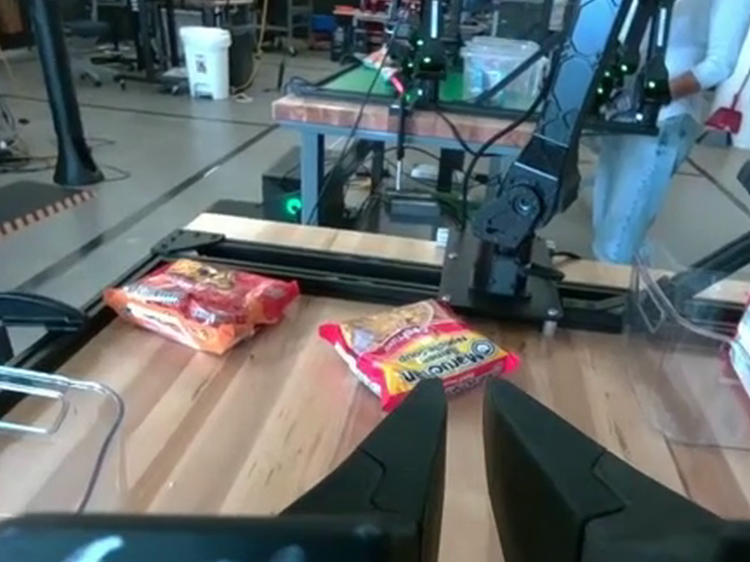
Forward gap along the approach axis between gripper tips and the packet located at <200, 302>, in cm? A rough figure will do. Say it as you would aloud.
Thirty-seven centimetres
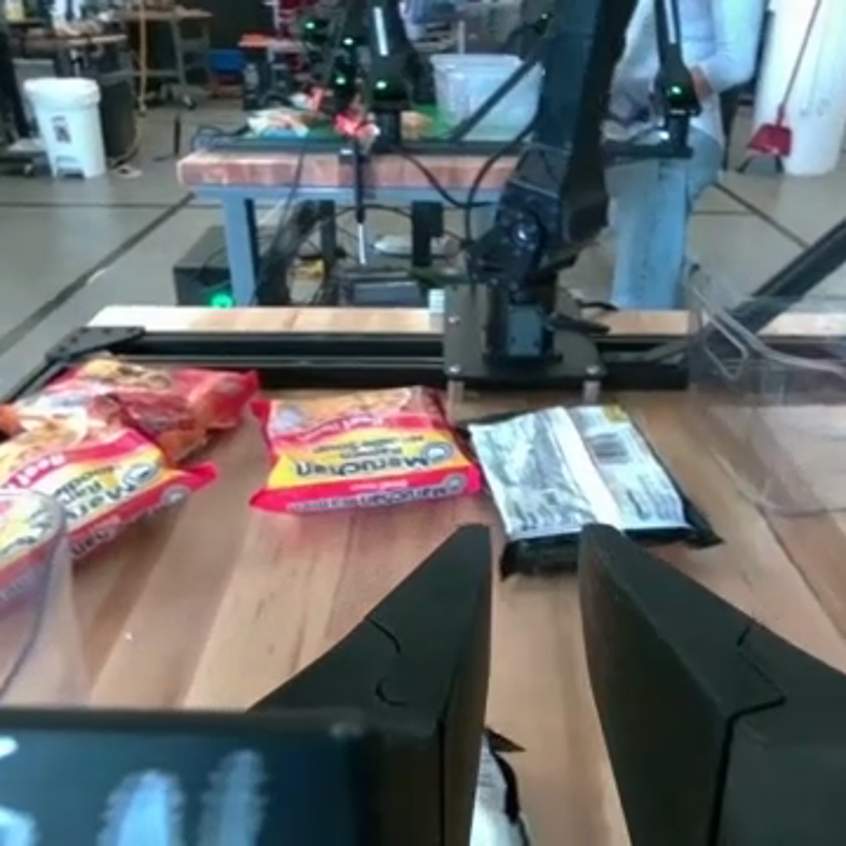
Forward gap along the approach axis between gripper tips and the Fire Noodle packet located at <363, 447>, in cm? A rough figure will do. Say it as you would aloud.
Thirty-five centimetres
